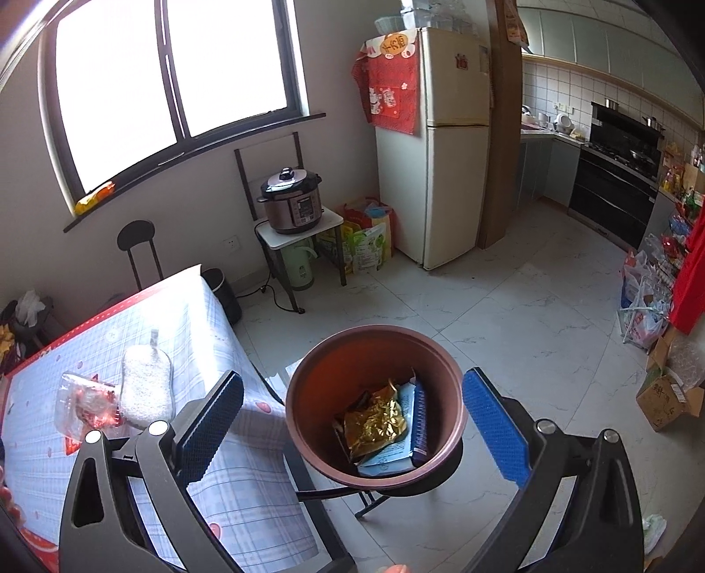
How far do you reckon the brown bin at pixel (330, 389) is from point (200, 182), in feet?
Approx. 4.2ft
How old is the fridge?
Can't tell from the photo.
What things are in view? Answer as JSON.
["gripper", "round bin", "table", "tablecloth", "window", "refrigerator", "electric cooker", "chairs", "stove", "kitchen cabinets", "cardboard box", "plastic bags"]
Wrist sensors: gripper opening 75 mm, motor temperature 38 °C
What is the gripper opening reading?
The gripper opening reads 75 mm.
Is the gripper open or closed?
The gripper is open.
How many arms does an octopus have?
An octopus has eight arms.
